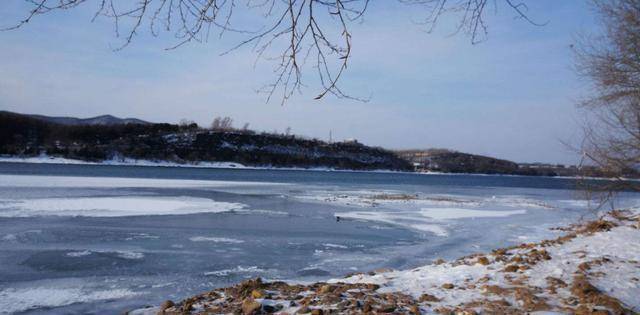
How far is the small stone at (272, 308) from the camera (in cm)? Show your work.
Opposite edges: (262, 307), (282, 308)
Physical size ≈ 18.5 cm
Apparent size = √((282 − 262)² + (308 − 307)²) = 20 px
Focal length ≈ 490 px
Depth = focal length × physical size ÷ apparent size = 490 × 18.5 ÷ 20 = 453.2 cm
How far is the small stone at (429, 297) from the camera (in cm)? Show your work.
Opposite edges: (418, 298), (439, 299)
Physical size ≈ 20.8 cm
Apparent size = √((439 − 418)² + (299 − 298)²) = 21 px
Depth = focal length × physical size ÷ apparent size = 490 × 20.8 ÷ 21 = 485.3 cm
